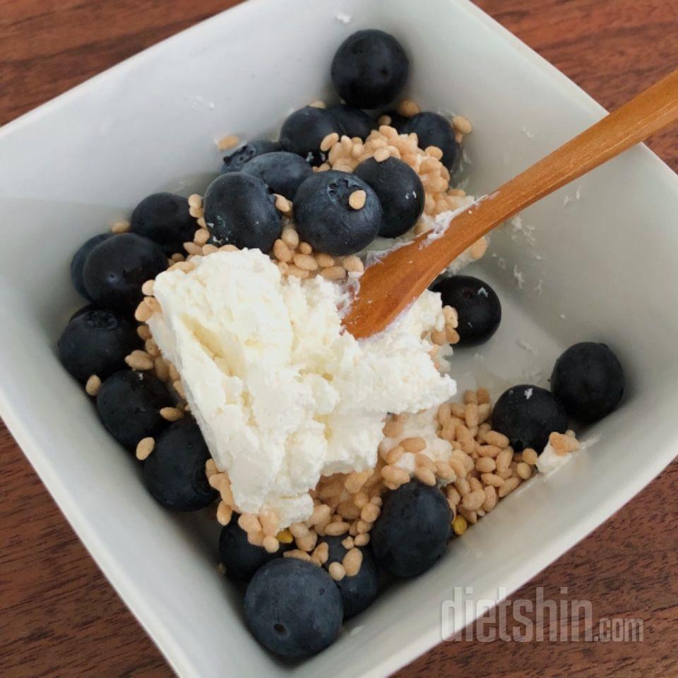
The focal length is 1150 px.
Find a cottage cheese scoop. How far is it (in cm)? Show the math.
Location: (289, 375)
Edges: (155, 296), (382, 424)
Size in the image = sqrt((382 - 155)^2 + (424 - 296)^2) = 261 px
Physical size: about 4.5 cm
Distance from the camera = focal length * physical size / size in the image = 1150 * 4.5 / 261 = 19.8 cm
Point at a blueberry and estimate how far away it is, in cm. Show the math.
Location: (293, 608)
Edges: (263, 566), (323, 649)
Size in the image = sqrt((323 - 263)^2 + (649 - 566)^2) = 102 px
Physical size: about 1.7 cm
Distance from the camera = focal length * physical size / size in the image = 1150 * 1.7 / 102 = 19.2 cm
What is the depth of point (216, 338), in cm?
20.1
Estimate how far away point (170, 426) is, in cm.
20.8
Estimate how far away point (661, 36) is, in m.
0.265
